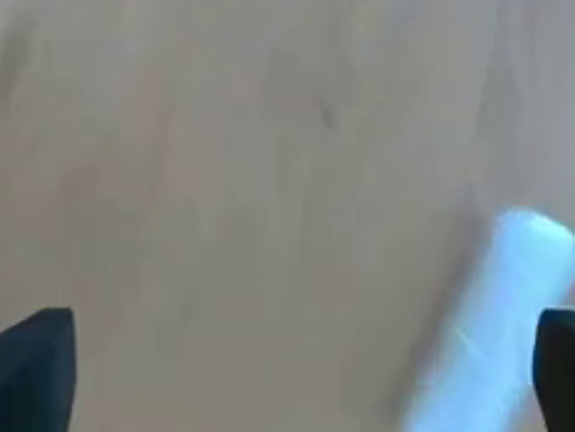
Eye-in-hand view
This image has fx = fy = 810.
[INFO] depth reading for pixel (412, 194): 0.256 m
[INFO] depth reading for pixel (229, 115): 0.231 m
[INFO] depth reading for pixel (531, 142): 0.274 m
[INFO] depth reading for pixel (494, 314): 0.248 m
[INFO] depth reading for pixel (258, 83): 0.234 m
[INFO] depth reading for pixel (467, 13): 0.263 m
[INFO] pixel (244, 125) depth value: 0.233 m
